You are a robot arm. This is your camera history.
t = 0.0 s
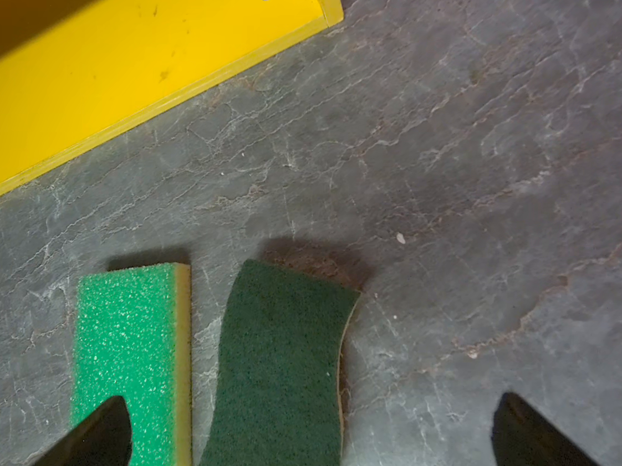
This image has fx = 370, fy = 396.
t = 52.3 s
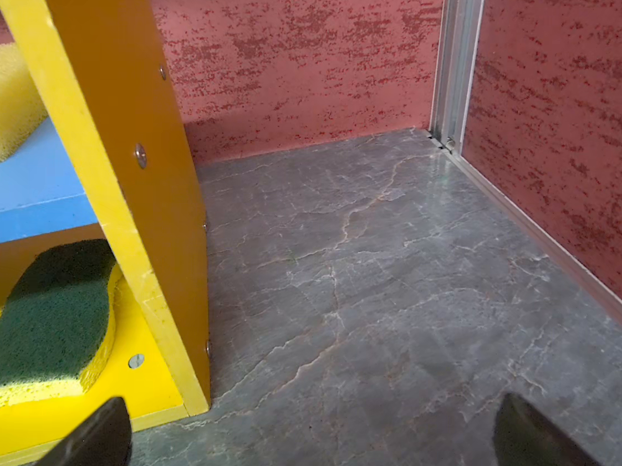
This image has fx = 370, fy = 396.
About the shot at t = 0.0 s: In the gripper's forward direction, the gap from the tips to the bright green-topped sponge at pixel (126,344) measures 10.1 centimetres.
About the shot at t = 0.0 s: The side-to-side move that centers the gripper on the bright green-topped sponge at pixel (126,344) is 10.2 centimetres left.
